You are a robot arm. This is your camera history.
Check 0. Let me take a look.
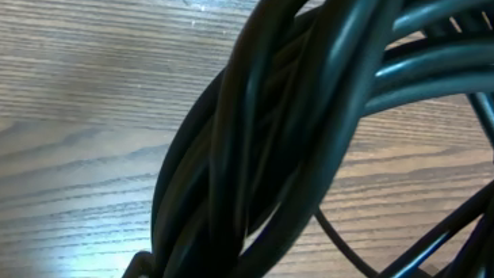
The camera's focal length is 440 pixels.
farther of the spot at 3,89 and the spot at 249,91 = spot at 3,89
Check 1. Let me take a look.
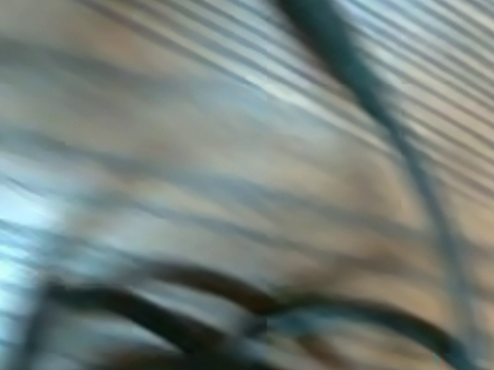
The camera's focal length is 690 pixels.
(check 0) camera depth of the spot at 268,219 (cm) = 7.8
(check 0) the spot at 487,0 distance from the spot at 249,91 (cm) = 4.4
